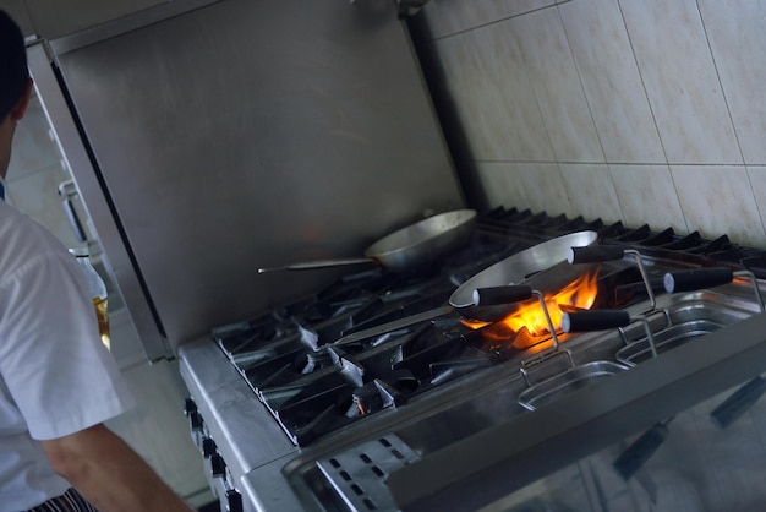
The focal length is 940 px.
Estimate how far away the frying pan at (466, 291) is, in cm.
139.8
